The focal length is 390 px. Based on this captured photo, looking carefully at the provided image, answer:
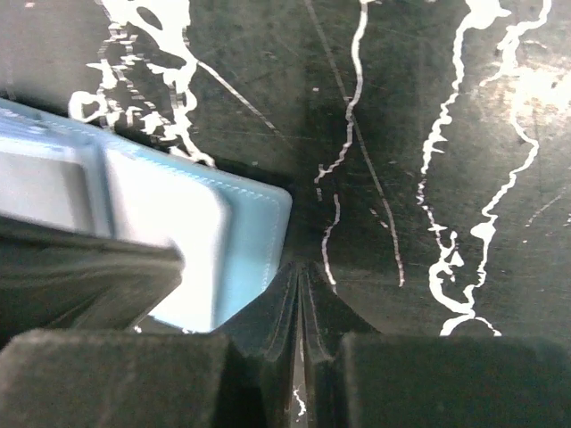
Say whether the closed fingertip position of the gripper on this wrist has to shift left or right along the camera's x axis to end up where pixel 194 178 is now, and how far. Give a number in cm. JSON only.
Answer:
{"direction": "left", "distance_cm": 3.8}

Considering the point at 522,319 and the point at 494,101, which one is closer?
the point at 494,101

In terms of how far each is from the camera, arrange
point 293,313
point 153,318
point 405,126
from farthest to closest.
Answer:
point 153,318, point 405,126, point 293,313

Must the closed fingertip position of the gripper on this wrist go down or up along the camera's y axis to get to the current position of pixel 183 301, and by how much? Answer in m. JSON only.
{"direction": "down", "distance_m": 0.021}

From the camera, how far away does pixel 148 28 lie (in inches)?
4.76

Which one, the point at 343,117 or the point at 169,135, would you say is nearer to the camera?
the point at 343,117

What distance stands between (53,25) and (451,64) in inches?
4.96

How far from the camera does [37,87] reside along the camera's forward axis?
146 millimetres

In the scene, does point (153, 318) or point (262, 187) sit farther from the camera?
point (153, 318)

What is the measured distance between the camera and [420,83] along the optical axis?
0.11 m

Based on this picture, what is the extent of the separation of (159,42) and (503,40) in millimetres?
99

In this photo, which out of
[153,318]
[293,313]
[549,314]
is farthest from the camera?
[153,318]

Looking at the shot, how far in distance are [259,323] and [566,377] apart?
6.3 centimetres

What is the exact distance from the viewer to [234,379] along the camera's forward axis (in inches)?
1.51

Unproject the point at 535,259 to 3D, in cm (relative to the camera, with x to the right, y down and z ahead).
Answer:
(8.6, 1.6, 12.8)

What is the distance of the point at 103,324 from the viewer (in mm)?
140

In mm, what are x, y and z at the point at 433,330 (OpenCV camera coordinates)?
(63, 50, 161)

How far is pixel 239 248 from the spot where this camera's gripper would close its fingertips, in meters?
0.03

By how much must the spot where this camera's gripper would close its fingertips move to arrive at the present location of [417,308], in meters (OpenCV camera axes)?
(0.049, 0.019, 0.008)

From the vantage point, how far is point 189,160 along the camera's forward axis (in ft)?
0.48

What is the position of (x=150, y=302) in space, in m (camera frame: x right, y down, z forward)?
(-0.054, 0.036, 0.156)

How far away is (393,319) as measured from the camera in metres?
0.17

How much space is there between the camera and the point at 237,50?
0.383 ft

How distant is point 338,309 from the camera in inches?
3.65

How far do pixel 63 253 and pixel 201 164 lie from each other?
0.05m

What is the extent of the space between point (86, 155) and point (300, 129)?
0.270ft
